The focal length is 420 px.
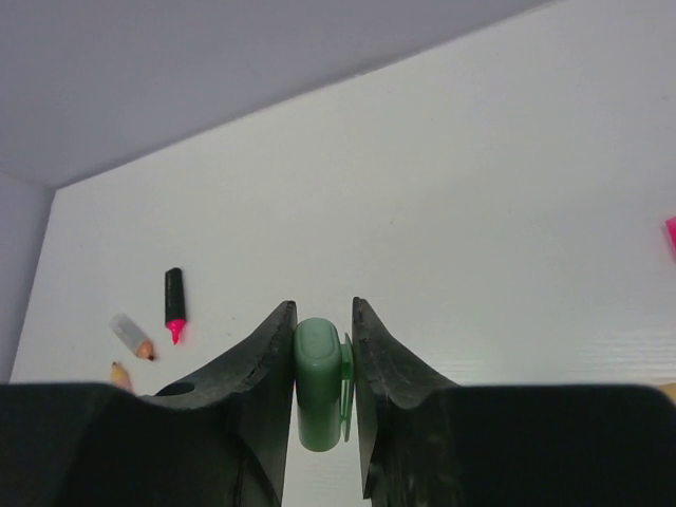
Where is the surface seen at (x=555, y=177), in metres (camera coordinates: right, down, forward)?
(0.184, -0.067, 0.355)

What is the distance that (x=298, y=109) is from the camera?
1.727 ft

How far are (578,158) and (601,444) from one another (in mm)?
381

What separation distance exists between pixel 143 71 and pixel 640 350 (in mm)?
545

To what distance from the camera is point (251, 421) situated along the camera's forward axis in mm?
75

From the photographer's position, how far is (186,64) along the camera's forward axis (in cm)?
46.2

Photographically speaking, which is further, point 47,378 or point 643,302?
point 47,378

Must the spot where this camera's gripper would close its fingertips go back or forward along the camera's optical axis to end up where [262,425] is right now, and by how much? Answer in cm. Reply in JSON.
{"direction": "back", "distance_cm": 6.4}

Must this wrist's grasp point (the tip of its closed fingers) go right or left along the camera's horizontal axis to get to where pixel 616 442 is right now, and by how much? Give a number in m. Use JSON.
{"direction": "right", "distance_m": 0.026}

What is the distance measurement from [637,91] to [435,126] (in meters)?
0.17

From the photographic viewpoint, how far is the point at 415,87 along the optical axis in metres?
0.45

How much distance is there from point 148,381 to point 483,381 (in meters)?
0.39

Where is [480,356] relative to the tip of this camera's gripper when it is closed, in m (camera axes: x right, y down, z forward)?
(0.119, 0.062, 0.189)

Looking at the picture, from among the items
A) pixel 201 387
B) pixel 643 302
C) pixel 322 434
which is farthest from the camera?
pixel 643 302

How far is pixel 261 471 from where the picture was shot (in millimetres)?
83

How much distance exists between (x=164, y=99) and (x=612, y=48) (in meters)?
0.48

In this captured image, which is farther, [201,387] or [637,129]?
[637,129]

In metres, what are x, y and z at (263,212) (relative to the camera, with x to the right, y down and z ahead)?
(-0.092, -0.053, 0.503)

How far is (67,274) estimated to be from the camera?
2.143 ft

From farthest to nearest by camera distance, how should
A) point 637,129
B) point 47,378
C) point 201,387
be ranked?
point 47,378 → point 637,129 → point 201,387

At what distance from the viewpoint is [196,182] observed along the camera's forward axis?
577mm

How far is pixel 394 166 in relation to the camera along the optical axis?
435mm

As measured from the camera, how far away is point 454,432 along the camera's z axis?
0.03m

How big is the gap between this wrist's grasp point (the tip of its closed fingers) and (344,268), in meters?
0.28

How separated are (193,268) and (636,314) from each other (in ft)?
1.51

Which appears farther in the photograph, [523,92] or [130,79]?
[130,79]

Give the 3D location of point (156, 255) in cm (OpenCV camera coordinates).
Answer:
(-25.1, -0.2, 56.8)
